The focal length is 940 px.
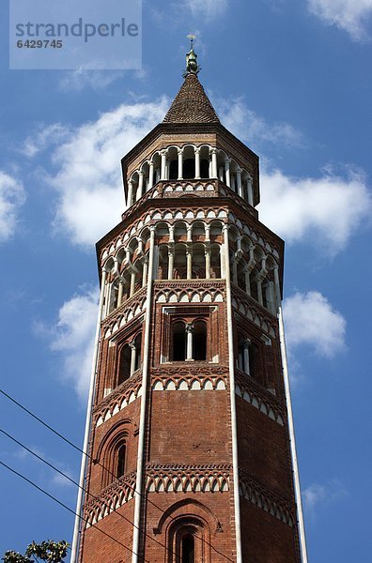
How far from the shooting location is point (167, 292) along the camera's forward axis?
28.8 metres

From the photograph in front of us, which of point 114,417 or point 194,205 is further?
point 194,205

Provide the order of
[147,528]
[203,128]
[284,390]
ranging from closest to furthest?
[147,528]
[284,390]
[203,128]

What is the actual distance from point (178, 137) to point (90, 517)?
15519 millimetres

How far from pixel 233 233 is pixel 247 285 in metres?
2.11

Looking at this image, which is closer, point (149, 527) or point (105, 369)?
point (149, 527)

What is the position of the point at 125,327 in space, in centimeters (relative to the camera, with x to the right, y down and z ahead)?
(-186, 143, 2892)

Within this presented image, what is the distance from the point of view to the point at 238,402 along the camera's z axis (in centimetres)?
2583

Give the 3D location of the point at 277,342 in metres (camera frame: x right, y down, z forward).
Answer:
(2.87, 1.90, 29.53)

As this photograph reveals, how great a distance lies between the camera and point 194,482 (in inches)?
936

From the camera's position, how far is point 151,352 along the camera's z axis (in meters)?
27.0

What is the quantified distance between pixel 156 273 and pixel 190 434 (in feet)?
21.2

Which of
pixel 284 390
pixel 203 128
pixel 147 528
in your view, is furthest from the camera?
pixel 203 128

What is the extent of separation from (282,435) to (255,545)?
14.0 feet

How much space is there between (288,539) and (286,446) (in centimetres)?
295

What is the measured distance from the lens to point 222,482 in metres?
23.7

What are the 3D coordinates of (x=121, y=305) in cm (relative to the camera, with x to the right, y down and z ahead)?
(-204, 76, 2989)

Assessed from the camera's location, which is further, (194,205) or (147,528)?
(194,205)

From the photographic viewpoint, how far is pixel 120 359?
28672 millimetres

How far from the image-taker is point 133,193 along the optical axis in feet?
115

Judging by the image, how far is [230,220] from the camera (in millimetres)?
31234

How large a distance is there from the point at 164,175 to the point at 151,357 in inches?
360

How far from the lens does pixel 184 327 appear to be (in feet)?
92.5
